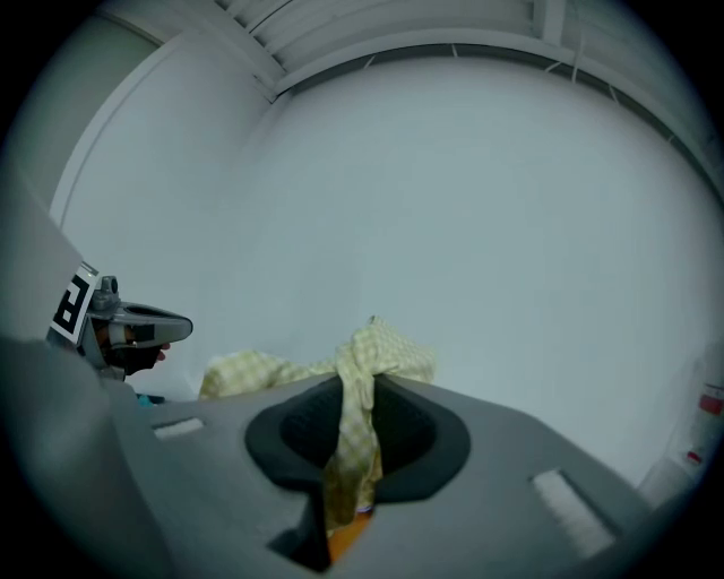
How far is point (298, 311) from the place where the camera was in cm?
54.8

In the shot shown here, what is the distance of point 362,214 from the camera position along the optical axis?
19.73 inches

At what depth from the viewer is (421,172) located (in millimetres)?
446

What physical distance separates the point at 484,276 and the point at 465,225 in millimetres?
138

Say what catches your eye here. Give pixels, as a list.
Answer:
- checked cloth [360,390]

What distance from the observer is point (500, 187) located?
0.35 metres

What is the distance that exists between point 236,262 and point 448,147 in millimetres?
997

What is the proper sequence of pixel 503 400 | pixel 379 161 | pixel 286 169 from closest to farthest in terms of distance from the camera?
pixel 503 400, pixel 379 161, pixel 286 169

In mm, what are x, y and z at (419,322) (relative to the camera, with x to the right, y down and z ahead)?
(138, 83, 402)

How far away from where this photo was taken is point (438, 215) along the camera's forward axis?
41.5 cm

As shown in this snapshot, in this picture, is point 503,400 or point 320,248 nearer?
point 503,400

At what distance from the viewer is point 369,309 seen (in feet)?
1.49

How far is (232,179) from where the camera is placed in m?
0.91

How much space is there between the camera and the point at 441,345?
375mm

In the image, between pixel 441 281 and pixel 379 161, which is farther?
pixel 379 161

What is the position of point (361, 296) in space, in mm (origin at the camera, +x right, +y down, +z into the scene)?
(-3, 22, 469)

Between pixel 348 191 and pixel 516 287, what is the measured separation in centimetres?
56.1

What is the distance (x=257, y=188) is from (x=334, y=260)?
710 mm
